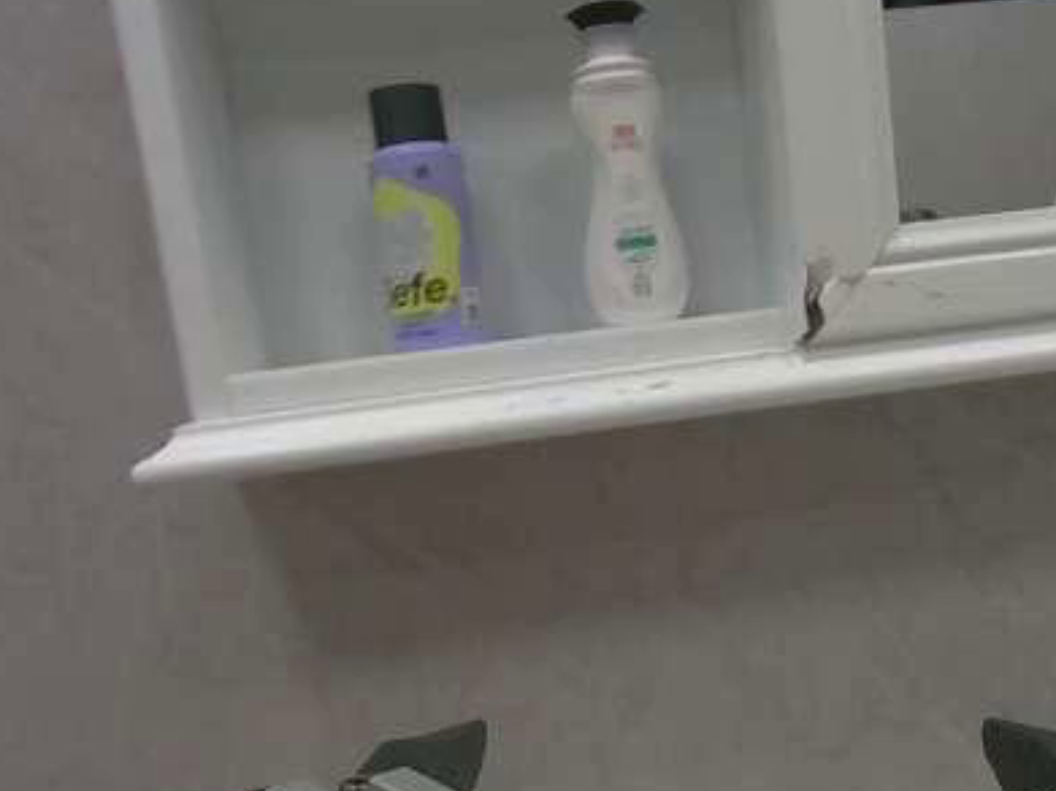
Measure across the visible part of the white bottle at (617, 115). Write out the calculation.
Real size: about 5.6 cm
Edges: (603, 0), (643, 320)
Size in the image = sqrt((643 - 603)^2 + (320 - 0)^2) = 322 px
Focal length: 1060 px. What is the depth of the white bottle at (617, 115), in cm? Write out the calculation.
Distance = focal length * real size / size in the image = 1060 * 5.6 / 322 = 18.4 cm
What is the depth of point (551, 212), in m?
0.21
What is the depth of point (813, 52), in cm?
17.5
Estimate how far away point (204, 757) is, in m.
0.22
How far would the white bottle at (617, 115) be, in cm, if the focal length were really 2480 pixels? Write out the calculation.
Distance = focal length * real size / size in the image = 2480 * 5.6 / 322 = 43.1 cm
